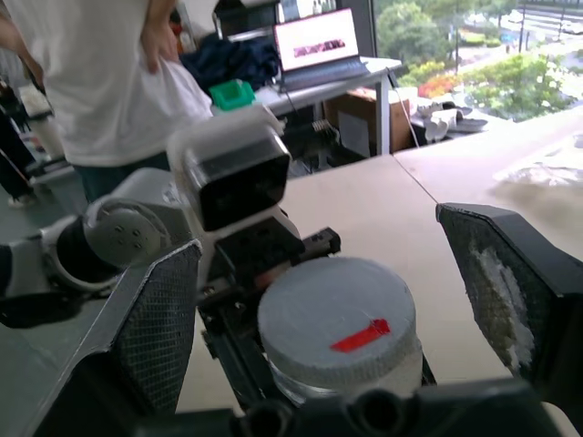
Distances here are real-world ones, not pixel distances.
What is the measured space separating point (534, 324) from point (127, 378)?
73 millimetres

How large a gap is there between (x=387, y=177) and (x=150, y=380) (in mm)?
599

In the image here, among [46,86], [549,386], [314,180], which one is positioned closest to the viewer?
[549,386]

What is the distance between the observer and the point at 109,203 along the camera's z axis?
0.762ft

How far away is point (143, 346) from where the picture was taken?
0.220ft

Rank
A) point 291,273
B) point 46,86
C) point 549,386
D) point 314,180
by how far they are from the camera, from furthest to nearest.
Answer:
point 46,86
point 314,180
point 291,273
point 549,386

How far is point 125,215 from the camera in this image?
0.231m

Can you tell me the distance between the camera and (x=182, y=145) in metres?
0.129

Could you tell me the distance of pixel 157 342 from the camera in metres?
0.071

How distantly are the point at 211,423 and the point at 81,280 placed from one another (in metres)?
0.259

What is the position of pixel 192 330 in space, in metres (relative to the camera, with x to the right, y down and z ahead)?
(-0.023, 0.027, 0.087)

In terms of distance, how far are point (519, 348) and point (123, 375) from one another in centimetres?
7.4

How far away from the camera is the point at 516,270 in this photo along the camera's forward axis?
0.067 meters

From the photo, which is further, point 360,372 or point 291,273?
point 291,273

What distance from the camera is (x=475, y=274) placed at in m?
0.083

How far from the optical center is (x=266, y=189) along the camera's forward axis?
143mm

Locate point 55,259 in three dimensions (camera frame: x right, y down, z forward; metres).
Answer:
(-0.167, 0.030, 0.257)

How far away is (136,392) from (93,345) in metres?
0.012

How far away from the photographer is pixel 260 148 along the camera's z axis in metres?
0.129

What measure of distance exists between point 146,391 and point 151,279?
0.021 m

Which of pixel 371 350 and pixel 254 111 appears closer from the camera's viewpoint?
pixel 371 350

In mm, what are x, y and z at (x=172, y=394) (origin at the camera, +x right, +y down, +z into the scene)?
(-23, 36, 73)
